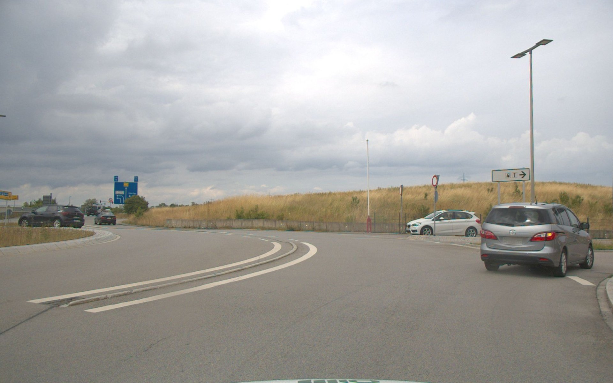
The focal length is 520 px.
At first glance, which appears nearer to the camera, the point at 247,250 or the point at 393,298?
the point at 393,298

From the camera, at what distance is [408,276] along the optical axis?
11120mm

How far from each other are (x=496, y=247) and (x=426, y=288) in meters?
2.83

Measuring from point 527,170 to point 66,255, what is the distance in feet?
55.7

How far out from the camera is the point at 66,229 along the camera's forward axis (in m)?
26.1

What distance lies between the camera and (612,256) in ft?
59.0

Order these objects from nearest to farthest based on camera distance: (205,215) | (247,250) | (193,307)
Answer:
(193,307) → (247,250) → (205,215)

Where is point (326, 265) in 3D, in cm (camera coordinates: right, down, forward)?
(37, 184, 1296)

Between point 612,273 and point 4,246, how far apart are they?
17387mm

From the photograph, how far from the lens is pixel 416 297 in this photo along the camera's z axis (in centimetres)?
845

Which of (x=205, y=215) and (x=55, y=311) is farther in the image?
(x=205, y=215)

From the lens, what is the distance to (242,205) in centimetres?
4896

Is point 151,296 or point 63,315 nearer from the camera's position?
point 63,315

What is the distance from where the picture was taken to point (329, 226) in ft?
128

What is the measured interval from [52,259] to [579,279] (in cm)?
1294

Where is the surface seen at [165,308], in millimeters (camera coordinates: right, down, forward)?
(-2115, 1649, 7456)

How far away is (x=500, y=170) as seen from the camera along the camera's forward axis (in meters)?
21.3

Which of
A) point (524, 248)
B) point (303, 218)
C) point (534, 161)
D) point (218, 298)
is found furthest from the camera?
point (303, 218)

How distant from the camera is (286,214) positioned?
44.5 m

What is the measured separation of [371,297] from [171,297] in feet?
10.5

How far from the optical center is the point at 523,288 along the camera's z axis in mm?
9613

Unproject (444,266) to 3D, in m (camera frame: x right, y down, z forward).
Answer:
(3.43, 1.92, 13.30)

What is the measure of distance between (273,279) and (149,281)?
2.42m
